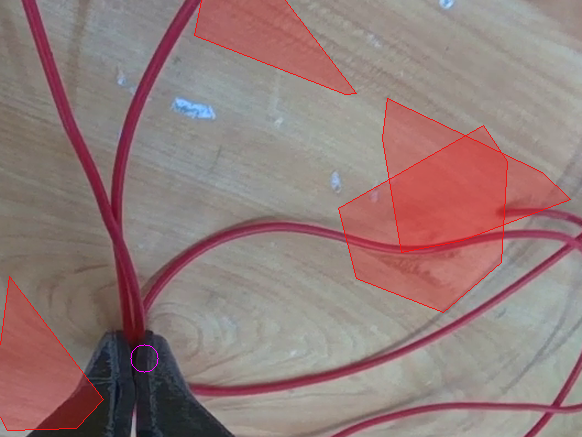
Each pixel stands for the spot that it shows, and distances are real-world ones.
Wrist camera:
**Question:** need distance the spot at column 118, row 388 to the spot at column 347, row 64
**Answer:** It's about 0.076m.

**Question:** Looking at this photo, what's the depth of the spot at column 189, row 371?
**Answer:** Roughly 0.160m from the viewpoint.

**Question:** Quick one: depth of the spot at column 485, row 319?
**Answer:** I'd say 0.202m.

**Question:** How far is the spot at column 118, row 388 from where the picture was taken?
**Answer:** 0.107m from the camera.

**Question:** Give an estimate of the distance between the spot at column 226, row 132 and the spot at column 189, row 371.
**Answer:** Close to 0.057m.

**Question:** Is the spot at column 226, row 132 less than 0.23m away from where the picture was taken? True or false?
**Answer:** True.

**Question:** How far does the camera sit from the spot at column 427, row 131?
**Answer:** 0.162m or so.

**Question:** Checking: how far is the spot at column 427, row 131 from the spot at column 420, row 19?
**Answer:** Around 0.025m.

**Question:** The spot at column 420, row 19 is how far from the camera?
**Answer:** 0.148m or so.

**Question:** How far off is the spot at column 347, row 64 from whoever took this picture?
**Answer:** It's 0.144m away.

